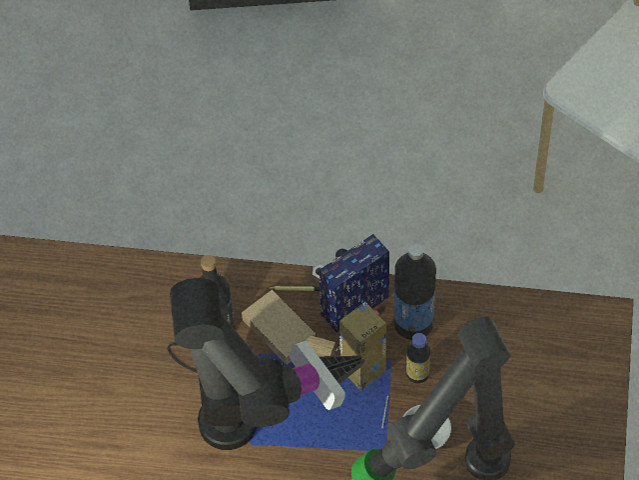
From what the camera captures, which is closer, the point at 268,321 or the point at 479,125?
the point at 268,321

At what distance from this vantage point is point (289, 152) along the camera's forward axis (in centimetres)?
545.0

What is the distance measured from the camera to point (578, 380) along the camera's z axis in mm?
4208

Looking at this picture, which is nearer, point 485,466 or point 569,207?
point 485,466

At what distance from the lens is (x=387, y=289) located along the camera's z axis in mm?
4293

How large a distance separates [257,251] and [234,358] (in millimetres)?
1527

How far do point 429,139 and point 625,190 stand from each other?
56.6cm

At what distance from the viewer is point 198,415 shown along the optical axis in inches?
163.43

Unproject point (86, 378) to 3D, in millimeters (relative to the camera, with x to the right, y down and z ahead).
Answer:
(-512, 304, 4240)

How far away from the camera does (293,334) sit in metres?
4.243

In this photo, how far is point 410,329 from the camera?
4231 mm

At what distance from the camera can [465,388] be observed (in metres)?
3.663

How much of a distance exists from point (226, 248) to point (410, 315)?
120.9 centimetres

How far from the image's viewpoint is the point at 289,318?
426.5cm

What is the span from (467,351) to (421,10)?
88.77 inches

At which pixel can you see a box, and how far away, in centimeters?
(277, 325), 425.6 centimeters

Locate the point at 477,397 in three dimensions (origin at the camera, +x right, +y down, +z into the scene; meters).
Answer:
(0.311, 0.309, 3.799)

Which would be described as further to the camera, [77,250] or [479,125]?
[479,125]
